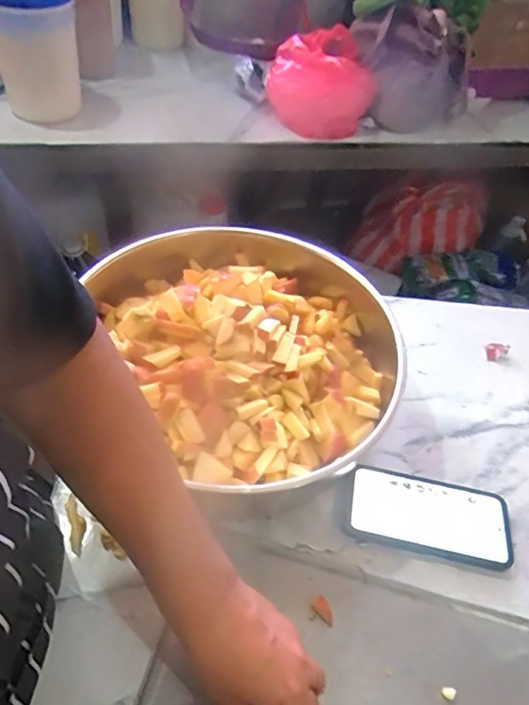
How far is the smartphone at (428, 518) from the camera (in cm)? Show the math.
Edge pixels: (340, 496), (511, 536)
Real size across the view ≈ 18.0 cm
Size in pixels = √((511 - 340)² + (536 - 496)²) = 176 px
Focal length ≈ 520 px
Distance = focal length · real size / size in pixels = 520 · 18.0 / 176 = 53.2 cm
